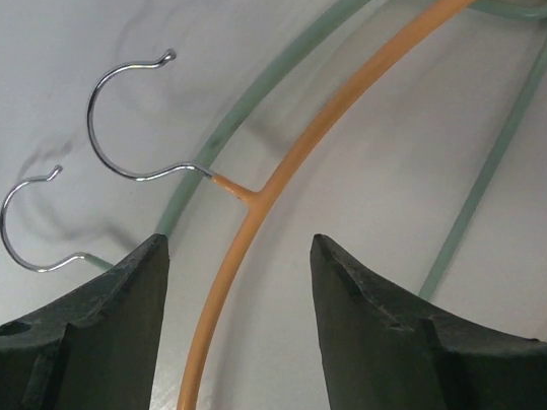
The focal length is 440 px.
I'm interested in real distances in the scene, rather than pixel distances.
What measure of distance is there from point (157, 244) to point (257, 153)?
72mm

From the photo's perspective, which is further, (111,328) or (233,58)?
(233,58)

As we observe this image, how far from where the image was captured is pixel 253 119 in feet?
0.61

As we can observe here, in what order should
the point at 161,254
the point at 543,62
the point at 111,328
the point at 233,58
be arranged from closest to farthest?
the point at 111,328, the point at 161,254, the point at 543,62, the point at 233,58

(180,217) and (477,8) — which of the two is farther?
(180,217)

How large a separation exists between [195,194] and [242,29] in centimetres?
7.5

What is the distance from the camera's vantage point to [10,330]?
0.07 m

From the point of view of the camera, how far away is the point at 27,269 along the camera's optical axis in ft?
0.76

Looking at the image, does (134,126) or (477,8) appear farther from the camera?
(134,126)

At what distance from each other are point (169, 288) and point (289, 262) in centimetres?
6.1

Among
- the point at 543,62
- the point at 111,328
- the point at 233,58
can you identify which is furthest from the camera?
the point at 233,58

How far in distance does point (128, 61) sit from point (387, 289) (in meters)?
0.17

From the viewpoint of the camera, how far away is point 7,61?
22.5 centimetres

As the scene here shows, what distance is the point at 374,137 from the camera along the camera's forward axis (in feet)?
0.57

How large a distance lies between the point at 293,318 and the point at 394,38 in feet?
0.39

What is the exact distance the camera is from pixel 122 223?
211 mm

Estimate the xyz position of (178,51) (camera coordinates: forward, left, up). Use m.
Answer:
(0.196, 0.044, 0.070)

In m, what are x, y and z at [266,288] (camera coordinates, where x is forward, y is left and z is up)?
(0.192, 0.004, -0.036)

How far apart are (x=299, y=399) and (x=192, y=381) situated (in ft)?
0.15

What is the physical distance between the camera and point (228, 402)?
0.20 m

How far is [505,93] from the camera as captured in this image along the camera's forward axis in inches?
6.30

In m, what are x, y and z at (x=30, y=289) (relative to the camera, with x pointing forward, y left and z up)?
(0.231, 0.133, -0.046)

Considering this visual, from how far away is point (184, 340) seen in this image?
20.5 centimetres
